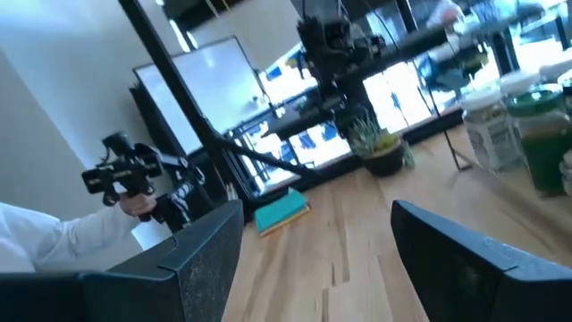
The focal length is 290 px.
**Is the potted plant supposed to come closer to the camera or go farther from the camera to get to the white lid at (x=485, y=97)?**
Closer.

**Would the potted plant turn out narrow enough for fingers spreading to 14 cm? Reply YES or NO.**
YES.

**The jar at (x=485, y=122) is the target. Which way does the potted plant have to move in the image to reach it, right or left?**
Right.

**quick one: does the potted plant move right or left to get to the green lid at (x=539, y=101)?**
Right.

